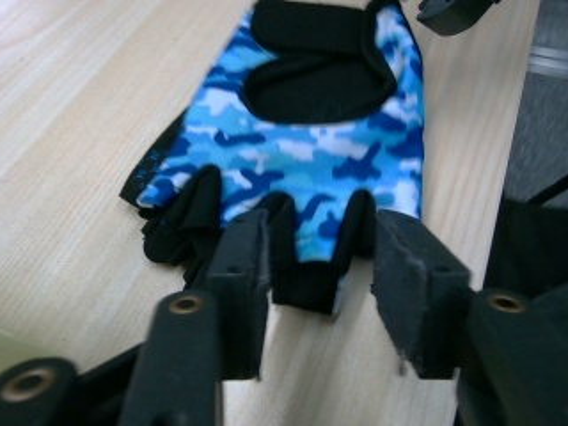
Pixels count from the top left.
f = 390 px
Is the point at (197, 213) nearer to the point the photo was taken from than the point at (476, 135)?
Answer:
Yep
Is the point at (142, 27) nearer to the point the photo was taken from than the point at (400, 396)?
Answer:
Nope
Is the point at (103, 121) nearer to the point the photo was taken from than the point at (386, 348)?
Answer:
Nope
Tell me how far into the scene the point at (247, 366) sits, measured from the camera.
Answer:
2.9 in.
